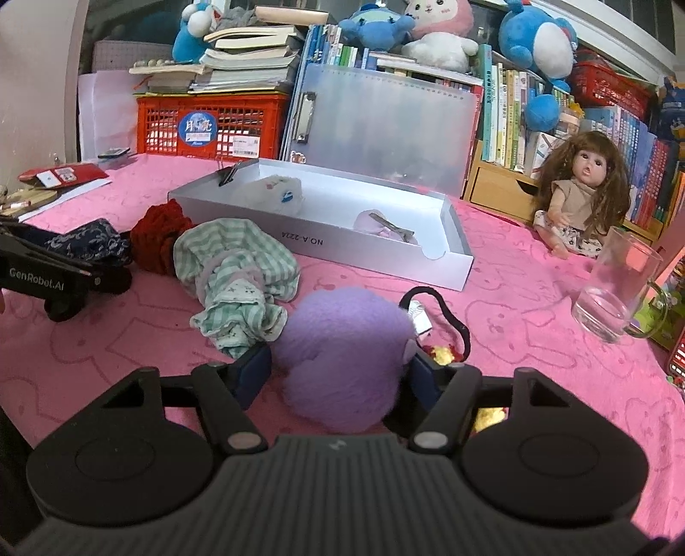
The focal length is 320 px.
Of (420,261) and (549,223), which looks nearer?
(420,261)

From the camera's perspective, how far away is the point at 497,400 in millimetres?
80

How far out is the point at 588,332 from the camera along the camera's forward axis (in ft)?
0.784

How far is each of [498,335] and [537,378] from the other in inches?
6.42

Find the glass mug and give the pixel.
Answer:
[617,295]

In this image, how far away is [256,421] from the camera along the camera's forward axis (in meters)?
0.133

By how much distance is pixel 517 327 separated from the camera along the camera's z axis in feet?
0.770

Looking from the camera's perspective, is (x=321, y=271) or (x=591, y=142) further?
(x=591, y=142)

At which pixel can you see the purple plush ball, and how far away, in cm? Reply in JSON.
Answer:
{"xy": [343, 355], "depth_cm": 12.2}

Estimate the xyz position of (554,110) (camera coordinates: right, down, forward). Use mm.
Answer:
(409, -305, 444)

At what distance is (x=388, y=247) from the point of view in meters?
0.262

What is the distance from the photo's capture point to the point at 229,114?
557mm

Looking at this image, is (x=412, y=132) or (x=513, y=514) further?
(x=412, y=132)

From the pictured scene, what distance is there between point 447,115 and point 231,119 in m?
0.412

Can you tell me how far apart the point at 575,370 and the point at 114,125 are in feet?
2.841

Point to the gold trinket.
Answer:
(441, 355)

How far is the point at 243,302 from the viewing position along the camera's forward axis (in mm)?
144

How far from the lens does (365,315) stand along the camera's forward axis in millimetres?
130

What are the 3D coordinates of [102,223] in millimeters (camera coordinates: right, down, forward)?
(-201, -42, 215)

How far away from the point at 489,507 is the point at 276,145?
62.6 cm

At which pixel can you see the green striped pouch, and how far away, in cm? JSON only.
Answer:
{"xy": [236, 274], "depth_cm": 15.9}
